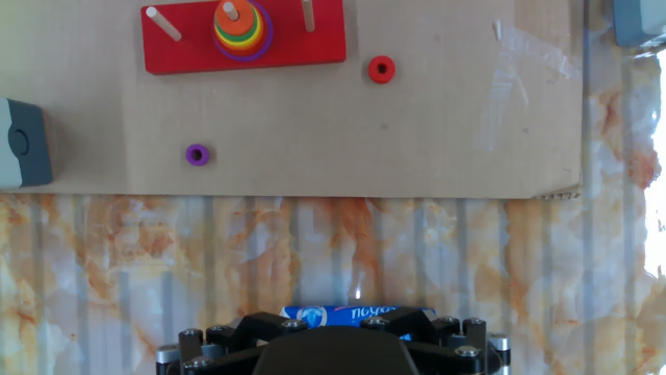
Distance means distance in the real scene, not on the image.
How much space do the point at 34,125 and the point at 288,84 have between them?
0.747 ft

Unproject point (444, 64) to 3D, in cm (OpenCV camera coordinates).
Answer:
(10.0, -12.1, 43.8)

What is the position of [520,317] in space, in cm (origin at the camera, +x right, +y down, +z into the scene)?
(17.7, 11.8, 45.4)

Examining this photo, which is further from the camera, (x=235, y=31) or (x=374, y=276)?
(x=374, y=276)

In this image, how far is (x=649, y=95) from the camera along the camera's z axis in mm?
449

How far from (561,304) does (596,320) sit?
3.8 centimetres

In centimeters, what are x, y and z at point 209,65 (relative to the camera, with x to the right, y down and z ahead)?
(-11.4, -11.6, 42.2)

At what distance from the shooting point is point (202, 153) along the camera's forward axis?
429mm

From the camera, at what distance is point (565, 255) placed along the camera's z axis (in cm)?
45.2

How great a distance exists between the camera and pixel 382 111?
0.438 meters

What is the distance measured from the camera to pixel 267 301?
1.473 feet

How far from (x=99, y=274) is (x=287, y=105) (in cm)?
23.8

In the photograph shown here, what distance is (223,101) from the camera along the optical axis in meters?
0.435

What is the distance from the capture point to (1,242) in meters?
0.444

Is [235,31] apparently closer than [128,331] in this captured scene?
Yes

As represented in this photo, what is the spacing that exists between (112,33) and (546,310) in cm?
48.3

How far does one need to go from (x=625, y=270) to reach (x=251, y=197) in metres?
0.366

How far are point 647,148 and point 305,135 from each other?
327 millimetres

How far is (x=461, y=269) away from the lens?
0.451 m

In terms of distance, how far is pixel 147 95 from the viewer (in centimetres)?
43.4

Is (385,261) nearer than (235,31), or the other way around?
(235,31)
